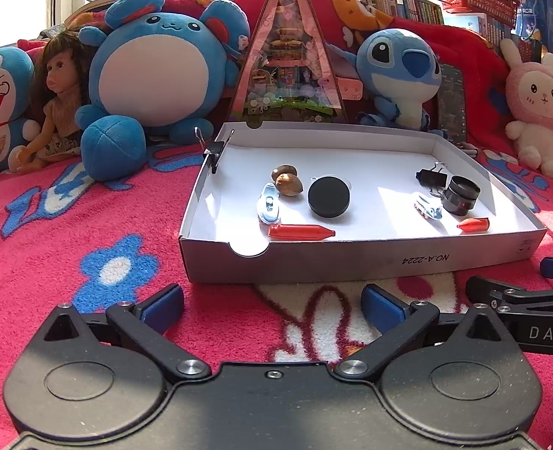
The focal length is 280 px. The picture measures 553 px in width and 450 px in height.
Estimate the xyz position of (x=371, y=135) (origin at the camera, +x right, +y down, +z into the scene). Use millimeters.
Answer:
(124, -116, 331)

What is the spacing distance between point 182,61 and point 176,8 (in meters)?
0.126

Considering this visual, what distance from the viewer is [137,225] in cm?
20.0

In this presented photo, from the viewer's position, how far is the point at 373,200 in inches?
9.44

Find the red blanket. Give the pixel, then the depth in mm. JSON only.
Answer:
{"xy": [46, 216], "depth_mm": 204}

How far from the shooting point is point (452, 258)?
0.154 metres

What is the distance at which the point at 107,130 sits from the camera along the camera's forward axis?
23.4 cm

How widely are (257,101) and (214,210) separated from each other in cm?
22.4

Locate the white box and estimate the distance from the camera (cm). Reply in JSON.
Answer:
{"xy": [350, 260], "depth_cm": 14.8}

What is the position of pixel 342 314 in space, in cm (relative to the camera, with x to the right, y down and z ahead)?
(3.6, 5.0, 14.4)

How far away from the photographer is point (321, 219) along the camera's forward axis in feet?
0.697

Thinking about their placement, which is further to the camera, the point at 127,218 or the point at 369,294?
the point at 127,218

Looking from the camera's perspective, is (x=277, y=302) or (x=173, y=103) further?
(x=173, y=103)

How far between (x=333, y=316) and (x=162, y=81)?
12.62 inches

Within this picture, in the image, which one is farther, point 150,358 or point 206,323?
point 206,323

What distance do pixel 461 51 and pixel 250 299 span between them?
0.587 metres

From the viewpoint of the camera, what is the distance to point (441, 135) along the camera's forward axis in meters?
0.371

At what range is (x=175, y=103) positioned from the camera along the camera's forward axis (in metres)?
0.314

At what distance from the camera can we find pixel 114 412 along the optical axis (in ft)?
0.128
